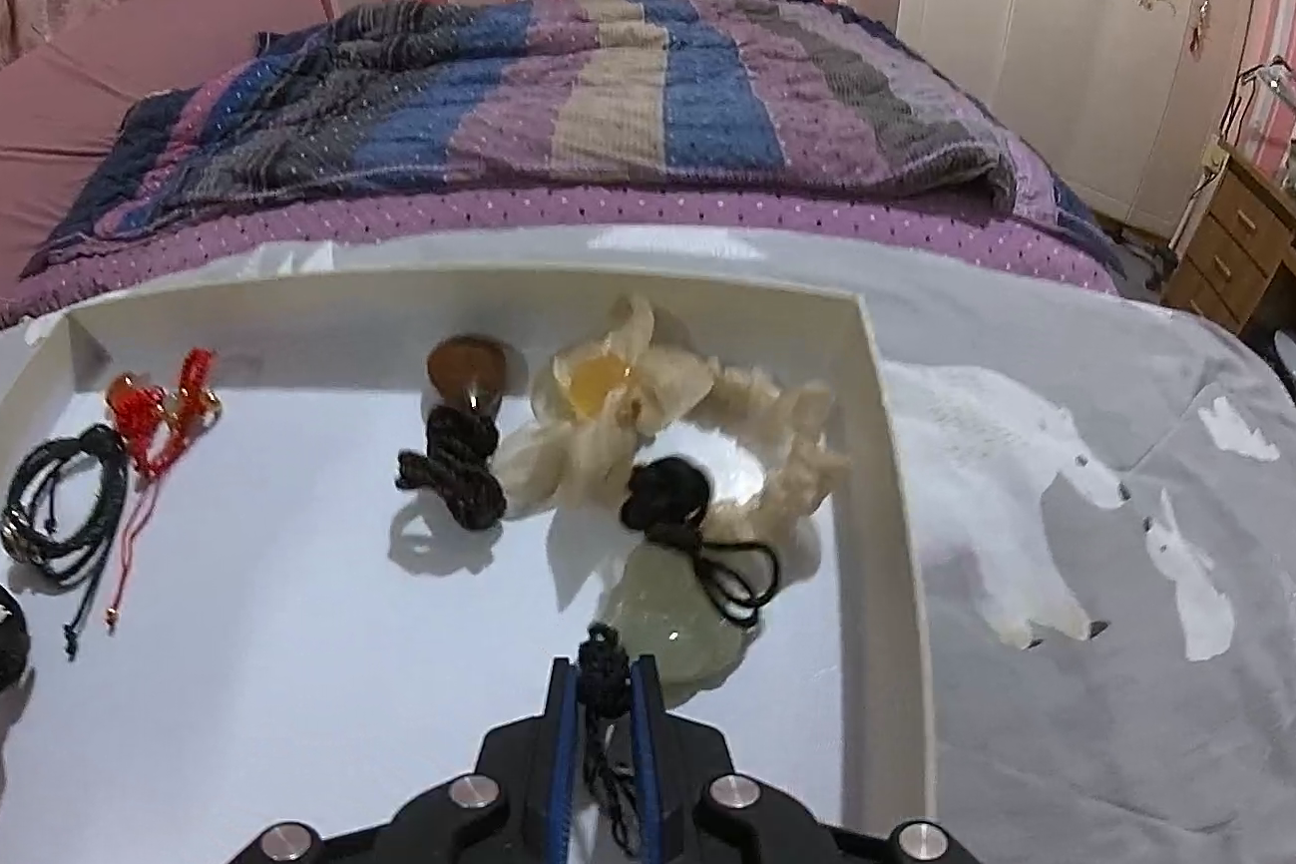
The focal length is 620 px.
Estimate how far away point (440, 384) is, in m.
0.18
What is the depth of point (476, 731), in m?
0.13
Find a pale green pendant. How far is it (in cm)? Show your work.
Position in the image: (660, 617)
Opposite edges: (627, 564), (712, 678)
Size in the image = √((712 - 627)² + (678 - 564)²) = 142 px
Physical size ≈ 3.2 cm
Depth = focal length × physical size / size in the image = 620 × 3.2 / 142 = 14.0 cm
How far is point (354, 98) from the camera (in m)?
1.00
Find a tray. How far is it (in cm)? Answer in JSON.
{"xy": [317, 652], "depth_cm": 14.3}
